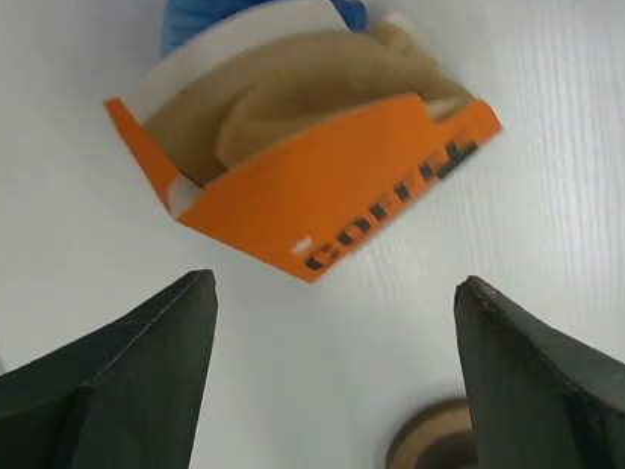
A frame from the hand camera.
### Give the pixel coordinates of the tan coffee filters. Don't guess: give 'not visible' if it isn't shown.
(x=291, y=103)

